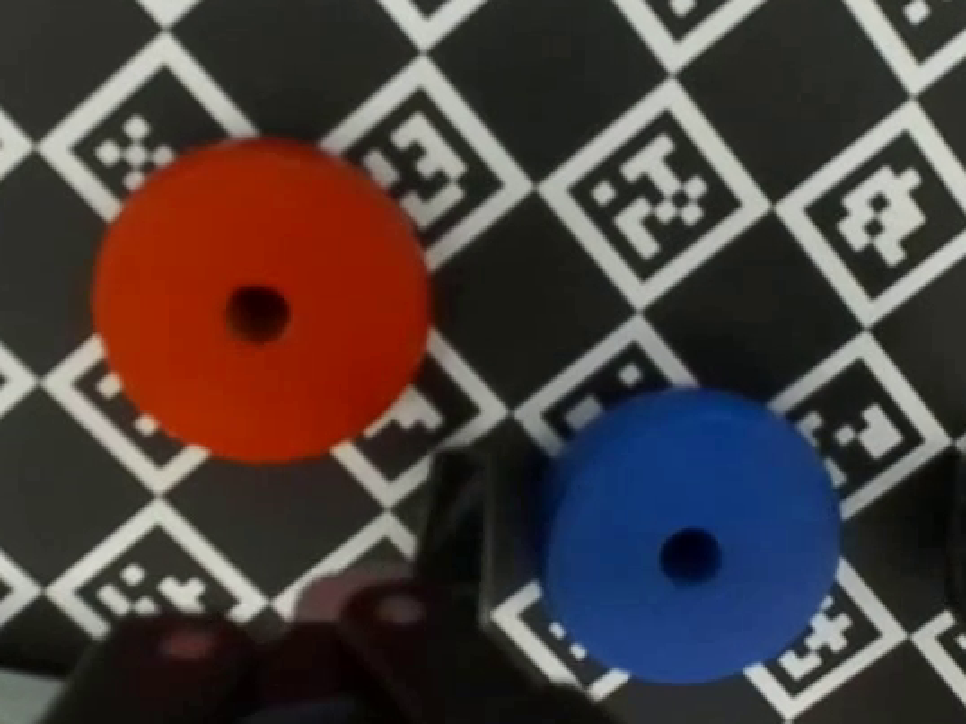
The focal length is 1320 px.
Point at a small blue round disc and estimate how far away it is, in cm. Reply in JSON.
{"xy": [688, 547], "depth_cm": 16.4}
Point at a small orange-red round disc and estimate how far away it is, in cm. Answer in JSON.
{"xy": [257, 272], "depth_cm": 14.3}
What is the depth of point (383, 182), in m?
0.151
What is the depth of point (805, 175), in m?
0.154
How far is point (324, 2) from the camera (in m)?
0.144
